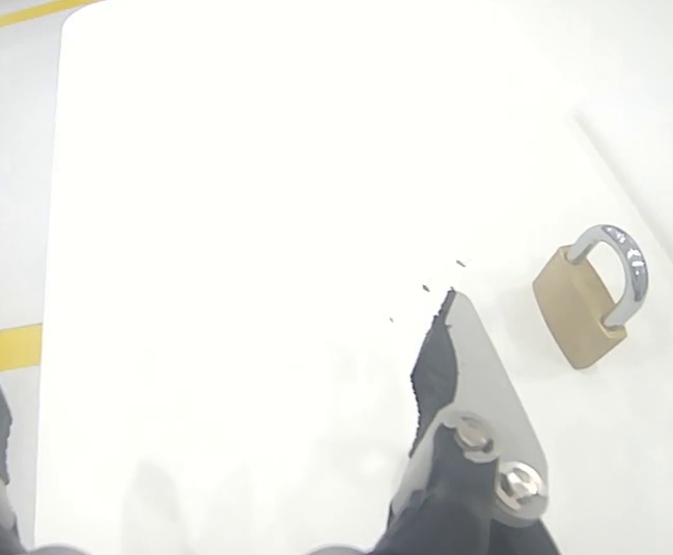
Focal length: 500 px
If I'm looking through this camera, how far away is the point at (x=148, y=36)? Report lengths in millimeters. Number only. 384
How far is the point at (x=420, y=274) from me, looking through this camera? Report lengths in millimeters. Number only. 273
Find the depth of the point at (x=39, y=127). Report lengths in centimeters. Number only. 133.6
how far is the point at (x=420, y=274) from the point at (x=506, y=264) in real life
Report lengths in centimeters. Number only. 4.2
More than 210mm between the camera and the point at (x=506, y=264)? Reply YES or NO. YES.
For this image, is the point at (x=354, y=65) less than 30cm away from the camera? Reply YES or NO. NO.
